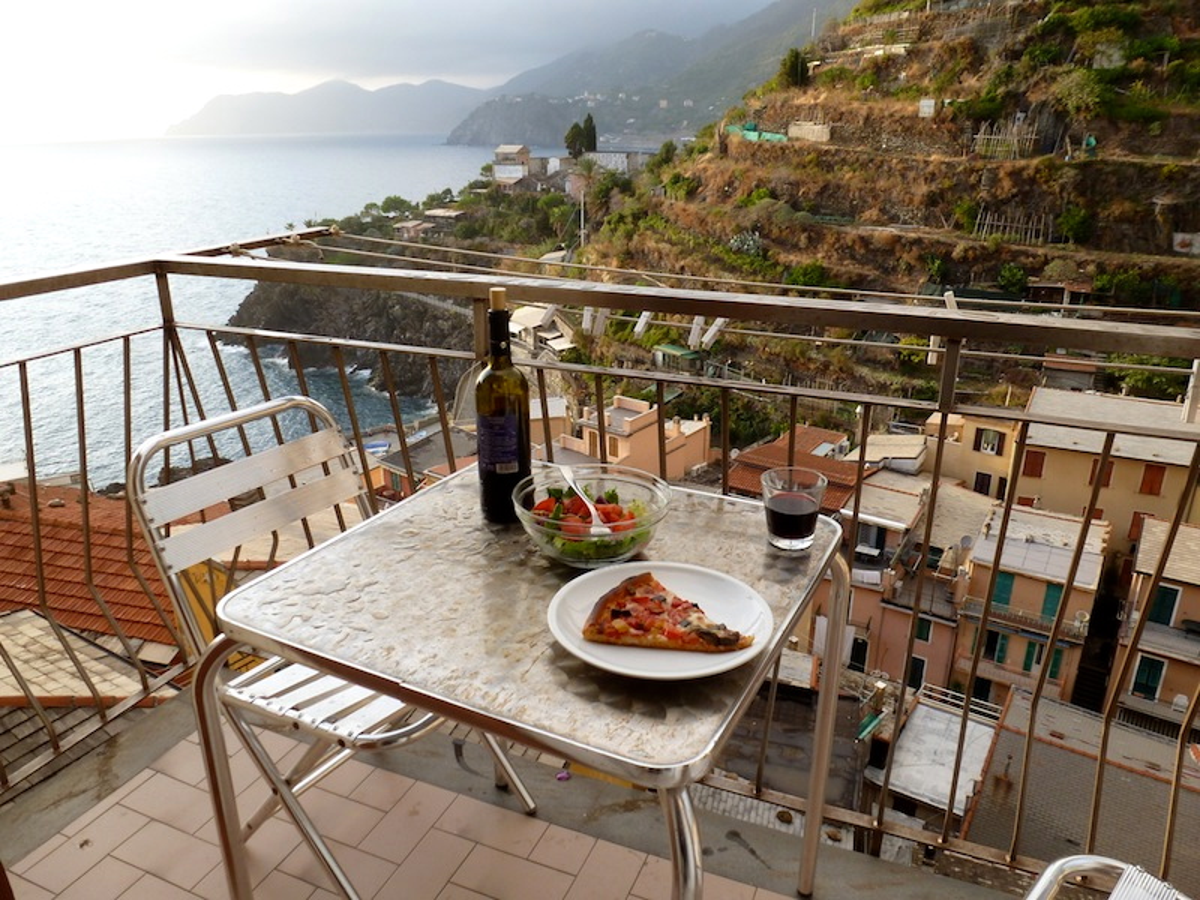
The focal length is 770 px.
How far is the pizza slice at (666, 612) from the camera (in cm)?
86.5
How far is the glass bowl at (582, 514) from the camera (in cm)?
104.9
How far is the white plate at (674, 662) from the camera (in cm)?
91.8
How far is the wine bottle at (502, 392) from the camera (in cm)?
117.0
